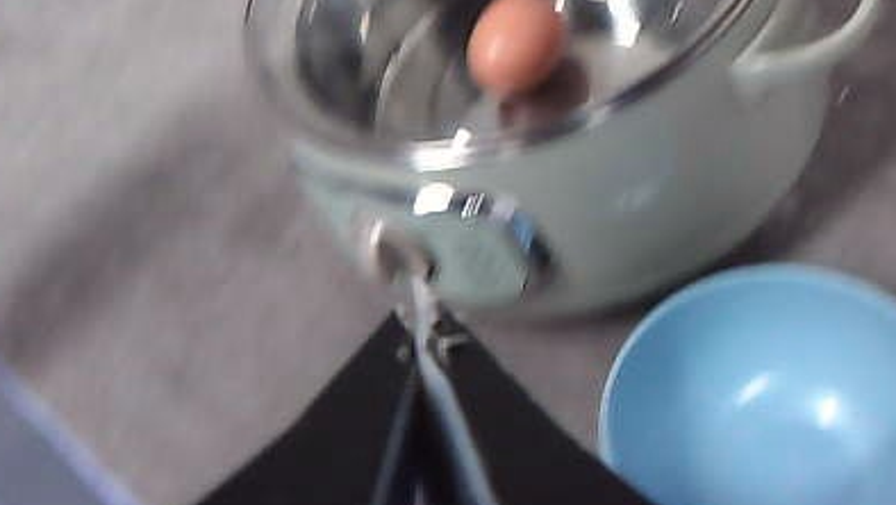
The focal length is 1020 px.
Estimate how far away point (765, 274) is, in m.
0.382
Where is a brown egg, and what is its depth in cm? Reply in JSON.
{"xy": [519, 37], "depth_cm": 47.2}
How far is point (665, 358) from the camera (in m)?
0.391
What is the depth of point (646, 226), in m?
0.395
